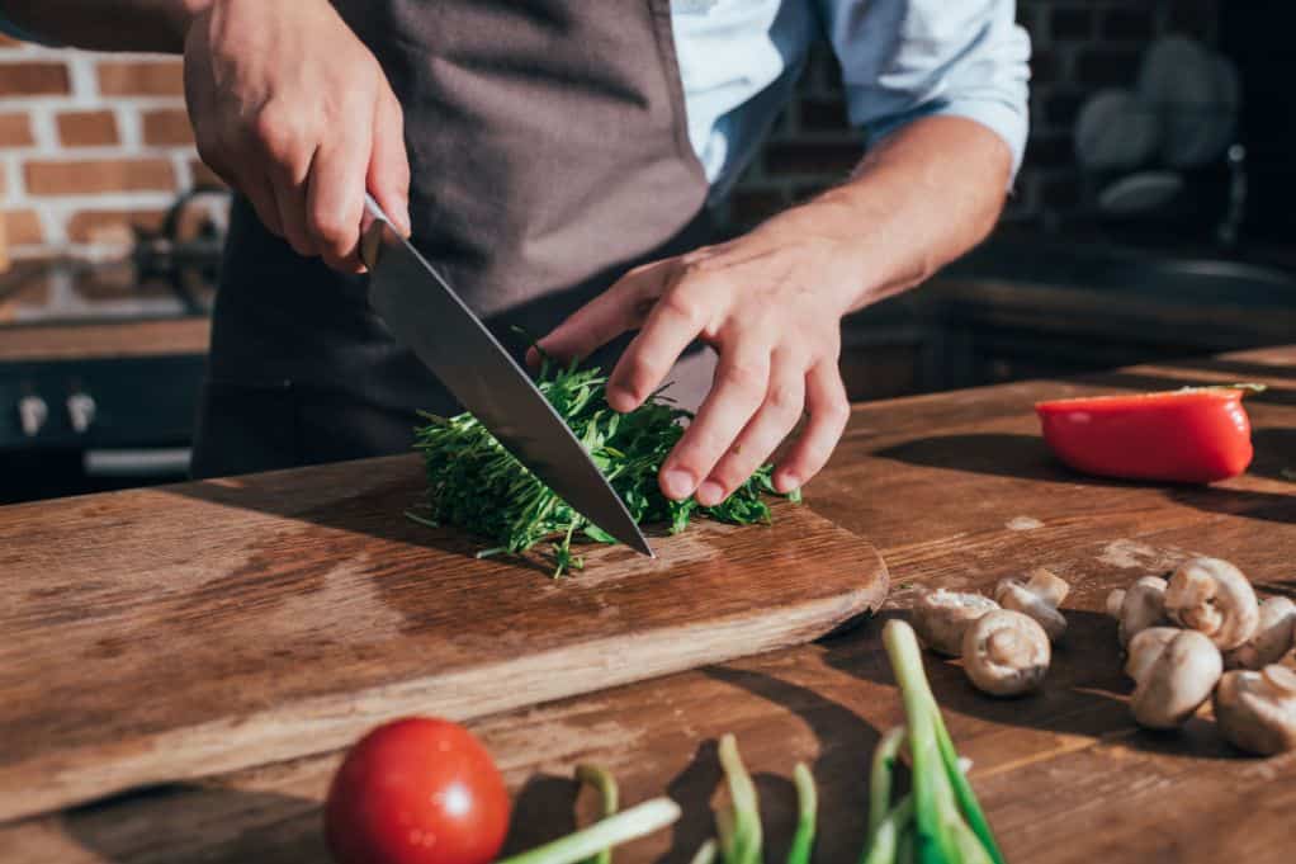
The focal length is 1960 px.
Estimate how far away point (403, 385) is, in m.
1.201
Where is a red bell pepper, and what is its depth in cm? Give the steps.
Pixel: (1153, 434)
Edges: (1044, 430), (1248, 434)
Size in the image = √((1248 - 1044)² + (434 - 430)²) = 204 px
True size ≈ 11.3 cm
Distance from the camera = focal length · true size / size in the image = 1960 · 11.3 / 204 = 108.6 cm
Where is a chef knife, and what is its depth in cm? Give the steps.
Pixel: (485, 376)
Edges: (365, 196), (646, 555)
Size in the image = √((646 - 365)² + (555 - 196)²) = 456 px
True size ≈ 22.1 cm
Distance from the camera = focal length · true size / size in the image = 1960 · 22.1 / 456 = 95.0 cm
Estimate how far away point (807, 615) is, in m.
0.895
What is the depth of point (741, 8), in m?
1.194
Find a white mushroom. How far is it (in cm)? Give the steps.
Pixel: (1172, 676)
Edges: (1143, 726), (1197, 632)
Size in the image = √((1197 - 1143)² + (726 - 632)²) = 108 px
True size ≈ 4.4 cm
Distance from the camera = focal length · true size / size in the image = 1960 · 4.4 / 108 = 79.9 cm
